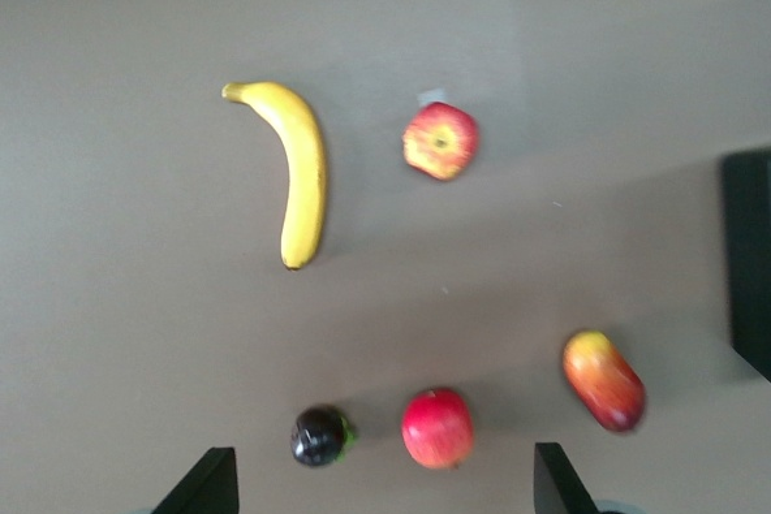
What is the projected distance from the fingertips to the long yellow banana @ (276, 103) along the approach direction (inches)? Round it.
13 in
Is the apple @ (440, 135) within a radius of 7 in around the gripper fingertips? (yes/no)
No
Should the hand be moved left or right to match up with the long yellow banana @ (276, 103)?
Left
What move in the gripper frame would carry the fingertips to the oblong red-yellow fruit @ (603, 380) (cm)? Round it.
20 cm right, 9 cm down, 35 cm forward
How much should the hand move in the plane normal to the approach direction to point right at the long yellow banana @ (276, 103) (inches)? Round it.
5 in left, 7 in up
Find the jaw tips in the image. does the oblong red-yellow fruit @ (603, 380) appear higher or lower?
Higher
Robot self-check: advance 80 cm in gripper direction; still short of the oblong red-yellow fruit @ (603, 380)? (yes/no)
No
